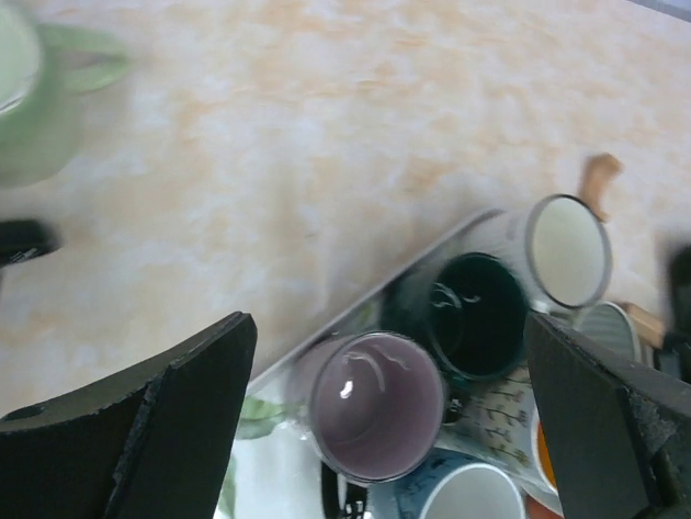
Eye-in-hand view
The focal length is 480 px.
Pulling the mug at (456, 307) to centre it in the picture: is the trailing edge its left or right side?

Right

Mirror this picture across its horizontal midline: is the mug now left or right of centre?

Right

